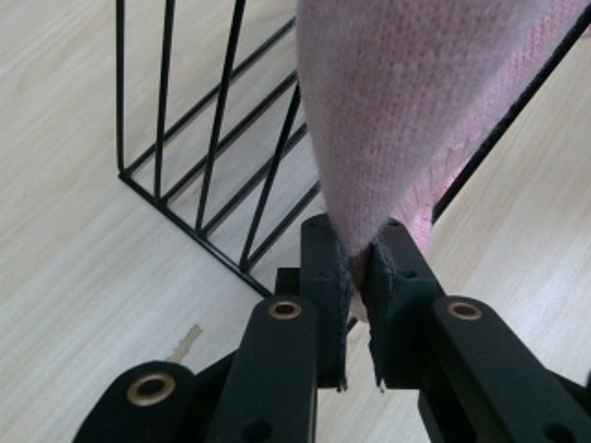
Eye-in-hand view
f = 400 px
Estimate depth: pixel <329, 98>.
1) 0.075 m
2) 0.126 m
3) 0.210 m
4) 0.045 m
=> 1
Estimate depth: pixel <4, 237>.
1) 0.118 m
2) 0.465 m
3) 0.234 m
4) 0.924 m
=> 3
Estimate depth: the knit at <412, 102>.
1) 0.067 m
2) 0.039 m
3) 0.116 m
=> 1
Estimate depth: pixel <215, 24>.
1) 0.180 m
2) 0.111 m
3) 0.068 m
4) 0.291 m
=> 4
